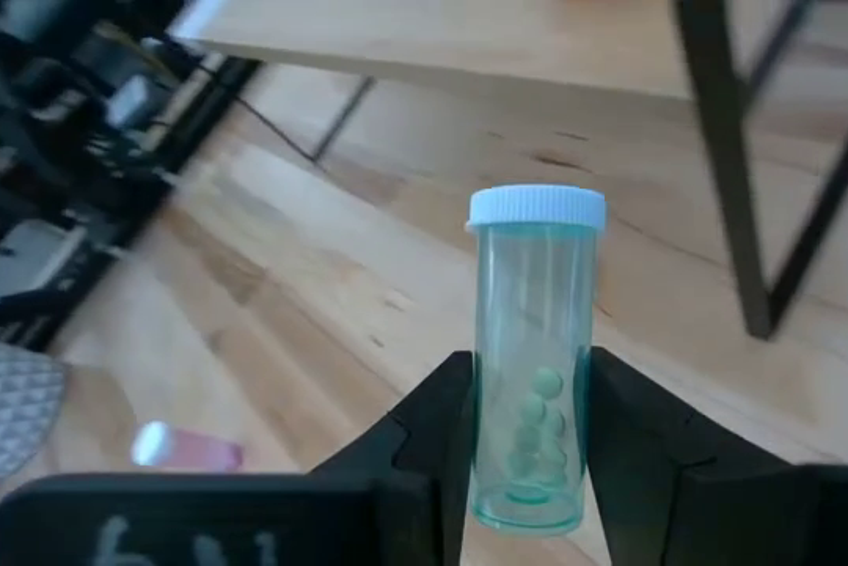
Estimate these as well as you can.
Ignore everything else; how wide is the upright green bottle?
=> 2.2 cm
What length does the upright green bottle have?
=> 6.4 cm
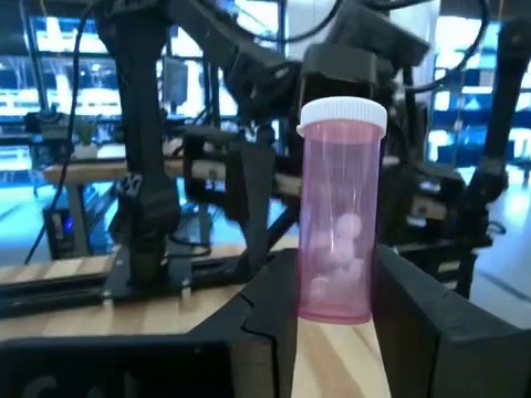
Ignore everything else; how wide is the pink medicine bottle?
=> 2.2 cm
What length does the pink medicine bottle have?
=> 6.1 cm
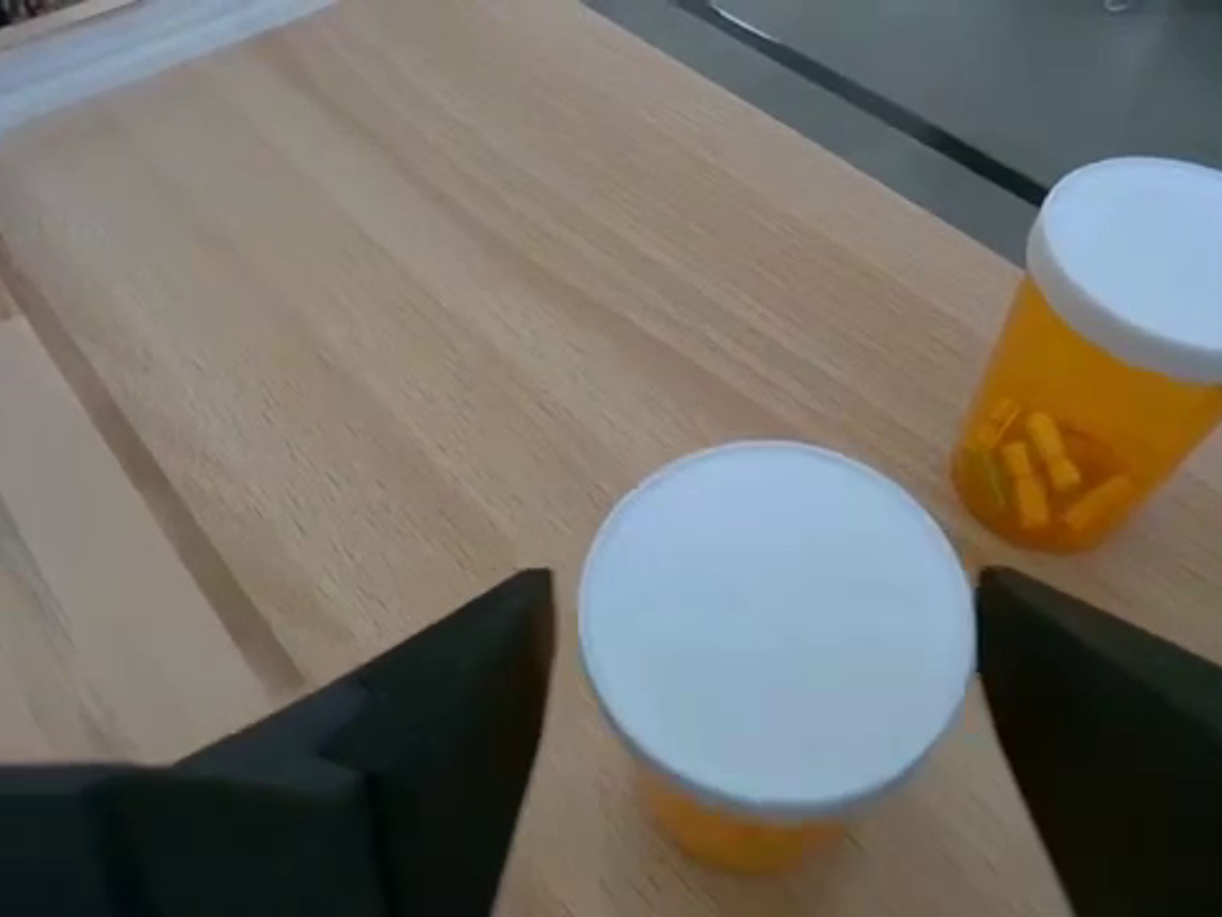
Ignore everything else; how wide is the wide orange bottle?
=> 4.1 cm
